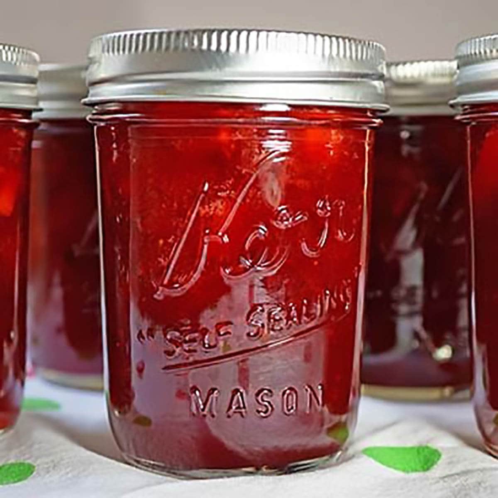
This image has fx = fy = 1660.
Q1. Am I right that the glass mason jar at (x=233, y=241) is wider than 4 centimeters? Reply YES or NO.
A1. YES

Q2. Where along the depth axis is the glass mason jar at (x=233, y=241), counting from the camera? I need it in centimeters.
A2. 38.4 centimeters

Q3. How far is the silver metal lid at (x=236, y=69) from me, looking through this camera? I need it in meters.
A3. 0.377 meters

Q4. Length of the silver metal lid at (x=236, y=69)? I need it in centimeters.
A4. 6.8 centimeters

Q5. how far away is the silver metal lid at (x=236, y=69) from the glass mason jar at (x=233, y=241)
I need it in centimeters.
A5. 4.0 centimeters

